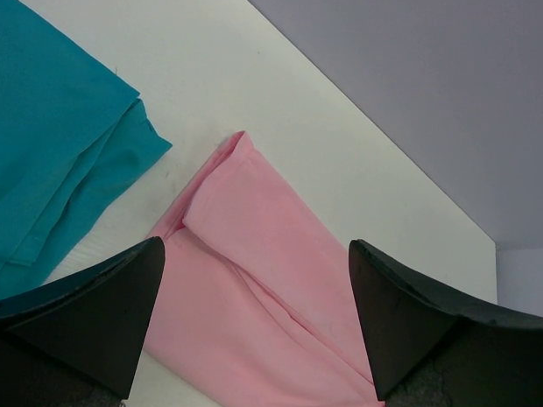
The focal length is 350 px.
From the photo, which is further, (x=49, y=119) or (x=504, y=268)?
(x=504, y=268)

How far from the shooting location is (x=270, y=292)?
35.5cm

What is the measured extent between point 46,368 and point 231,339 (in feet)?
0.86

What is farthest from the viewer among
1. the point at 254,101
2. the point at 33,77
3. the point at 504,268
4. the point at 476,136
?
the point at 504,268

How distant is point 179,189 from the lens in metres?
0.31

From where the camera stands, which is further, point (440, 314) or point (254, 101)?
point (254, 101)

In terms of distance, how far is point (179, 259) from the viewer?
0.970ft

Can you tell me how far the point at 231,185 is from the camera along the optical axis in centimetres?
34.4

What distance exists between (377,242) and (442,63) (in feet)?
0.82

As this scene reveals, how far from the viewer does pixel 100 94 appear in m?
0.25

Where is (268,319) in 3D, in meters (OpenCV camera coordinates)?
(-0.003, 0.117, 0.349)

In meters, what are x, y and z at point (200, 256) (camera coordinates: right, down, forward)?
(-0.064, 0.047, 0.309)

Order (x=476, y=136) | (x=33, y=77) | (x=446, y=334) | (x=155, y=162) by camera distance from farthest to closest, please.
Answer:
1. (x=476, y=136)
2. (x=155, y=162)
3. (x=33, y=77)
4. (x=446, y=334)

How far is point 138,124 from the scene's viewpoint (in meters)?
0.28

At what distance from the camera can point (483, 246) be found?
803 mm

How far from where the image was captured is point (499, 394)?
0.06 metres

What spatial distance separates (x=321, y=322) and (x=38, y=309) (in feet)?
1.19

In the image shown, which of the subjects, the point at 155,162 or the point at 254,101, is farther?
the point at 254,101

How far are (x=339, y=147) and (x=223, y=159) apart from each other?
0.662ft

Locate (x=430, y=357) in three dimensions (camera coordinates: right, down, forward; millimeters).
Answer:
(35, 34, 74)

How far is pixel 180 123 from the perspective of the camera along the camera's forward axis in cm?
32.0

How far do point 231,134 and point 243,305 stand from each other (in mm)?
173

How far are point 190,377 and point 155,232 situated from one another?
0.412 feet
